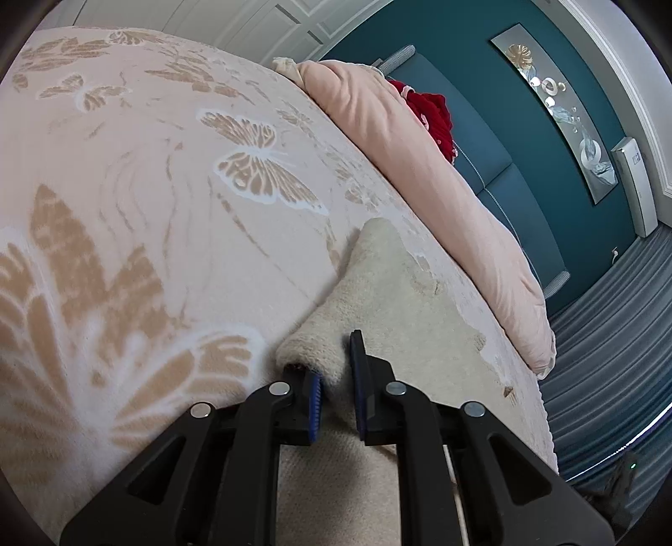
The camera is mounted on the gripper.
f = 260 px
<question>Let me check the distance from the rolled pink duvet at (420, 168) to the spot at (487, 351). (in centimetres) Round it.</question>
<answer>44 cm</answer>
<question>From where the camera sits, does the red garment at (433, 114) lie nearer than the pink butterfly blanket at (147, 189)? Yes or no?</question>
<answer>no</answer>
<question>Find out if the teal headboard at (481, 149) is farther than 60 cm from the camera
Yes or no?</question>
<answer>yes</answer>
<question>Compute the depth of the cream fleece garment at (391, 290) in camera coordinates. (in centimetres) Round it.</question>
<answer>20 cm</answer>
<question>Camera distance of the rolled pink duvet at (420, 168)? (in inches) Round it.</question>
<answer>22 in</answer>
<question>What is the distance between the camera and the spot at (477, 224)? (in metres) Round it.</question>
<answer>0.64 m</answer>
